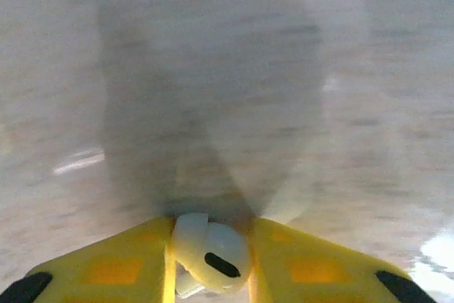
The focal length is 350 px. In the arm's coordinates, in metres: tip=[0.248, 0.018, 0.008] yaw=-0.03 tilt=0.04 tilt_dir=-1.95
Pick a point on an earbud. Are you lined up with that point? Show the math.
Earbud: pixel (209, 253)
Going straight down, the gripper lands at: (211, 236)
Gap right in the image ≈ 0.000 m
Gap up in the image ≈ 0.007 m (as if seen from straight overhead; perspective puts the point's pixel below the landing spot)
Image right, in the arm's axes = (cos(yaw), sin(yaw)) = (cos(-0.03), sin(-0.03)) = (1.000, -0.030)
Image up, in the arm's axes = (-sin(yaw), cos(yaw)) = (0.030, 1.000)
Move = gap right * image right + gap up * image up = 0.000 * (1.000, -0.030) + 0.007 * (0.030, 1.000) = (0.000, 0.007) m
Goal = tip + move = (0.248, 0.018) + (0.000, 0.007) = (0.248, 0.025) m
Length of the move = sqrt(0.000^2 + 0.007^2) = 0.007 m
Lined up (within 0.02 m)? 0.007 < 0.02, so yes
